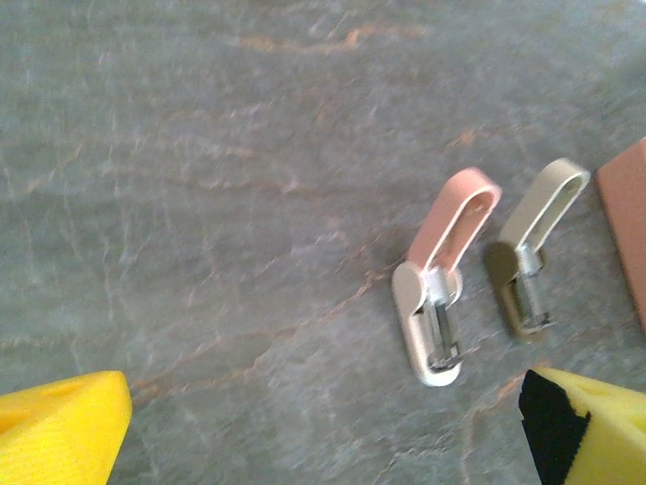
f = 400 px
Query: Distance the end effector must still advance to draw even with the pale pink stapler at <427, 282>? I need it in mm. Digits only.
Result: 111
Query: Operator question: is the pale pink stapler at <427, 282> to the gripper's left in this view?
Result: No.
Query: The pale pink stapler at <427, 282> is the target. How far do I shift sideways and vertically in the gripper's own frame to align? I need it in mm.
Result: right by 55 and down by 38
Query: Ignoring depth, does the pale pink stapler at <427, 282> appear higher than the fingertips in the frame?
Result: Yes.
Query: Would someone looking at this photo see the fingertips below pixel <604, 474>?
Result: No.
